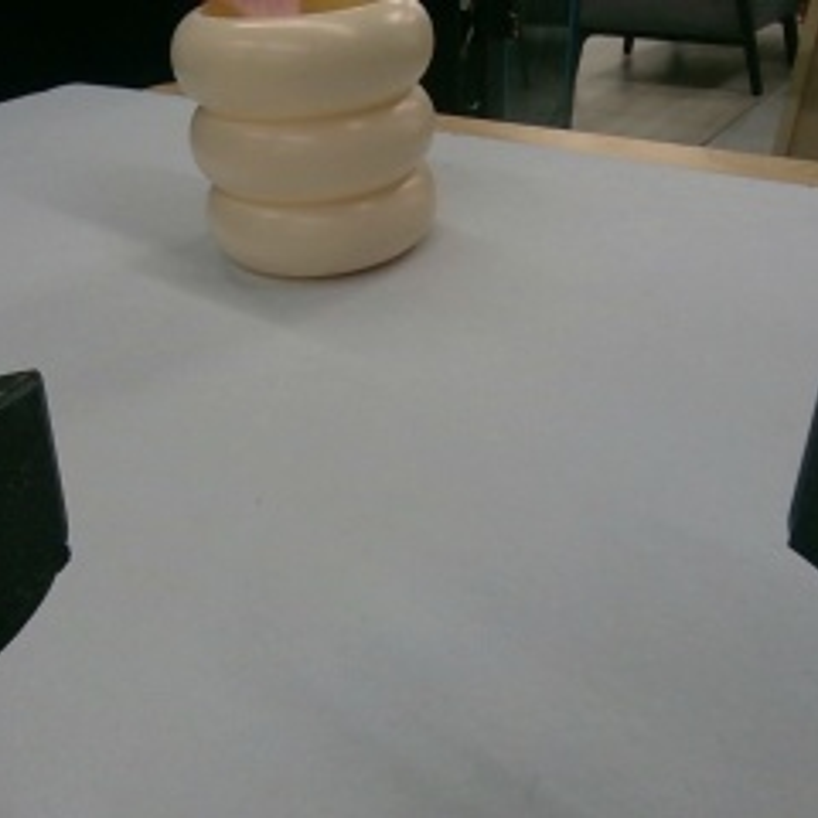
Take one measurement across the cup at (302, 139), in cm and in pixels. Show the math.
Real size ≈ 9.5 cm
Edge pixels: (192, 139), (431, 139)
Apparent size = 431 − 192 = 239 px
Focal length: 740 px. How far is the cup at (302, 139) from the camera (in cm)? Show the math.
Distance from the camera = focal length × real size ÷ apparent size = 740 × 9.5 ÷ 239 = 29.4 cm
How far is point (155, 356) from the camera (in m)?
0.273
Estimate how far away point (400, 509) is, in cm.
19.9
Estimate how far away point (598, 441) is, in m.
0.214
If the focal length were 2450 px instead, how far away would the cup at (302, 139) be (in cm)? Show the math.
Distance from the camera = focal length × real size ÷ apparent size = 2450 × 9.5 ÷ 239 = 97.4 cm
